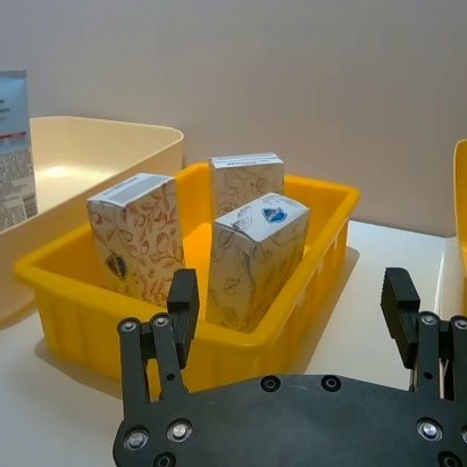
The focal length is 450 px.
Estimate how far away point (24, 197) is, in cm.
39.2
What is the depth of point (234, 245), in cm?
27.1
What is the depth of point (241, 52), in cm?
50.8
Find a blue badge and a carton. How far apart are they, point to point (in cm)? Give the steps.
Blue badge: at (274, 214), depth ≈ 28.6 cm
Carton: at (258, 240), depth ≈ 26.1 cm
Difference in the image plane ≈ 1.7 cm
Depth difference = 28.6 − 26.1 = 2.5 cm
Distance = √(difference in the image plane² + depth difference²) = √(1.7² + 2.5²) = 3.0 cm
